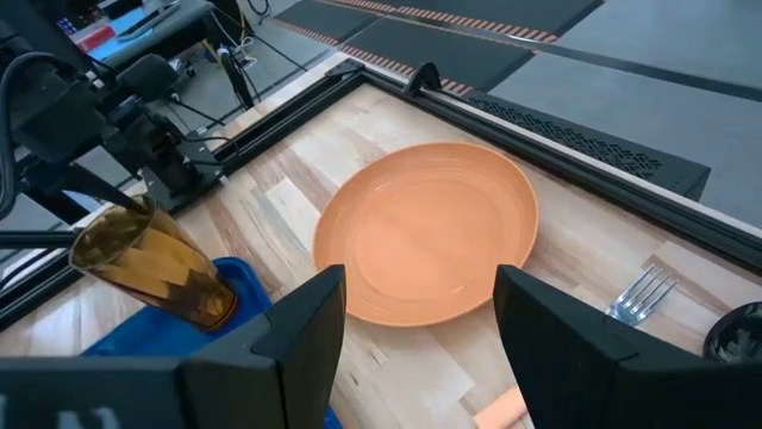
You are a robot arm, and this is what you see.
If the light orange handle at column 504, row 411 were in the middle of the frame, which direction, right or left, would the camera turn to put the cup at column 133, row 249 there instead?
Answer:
left
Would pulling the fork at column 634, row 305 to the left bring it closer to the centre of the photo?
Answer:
yes
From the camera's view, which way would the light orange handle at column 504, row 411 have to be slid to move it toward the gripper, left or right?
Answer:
left
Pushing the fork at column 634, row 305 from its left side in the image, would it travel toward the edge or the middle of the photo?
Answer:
the edge
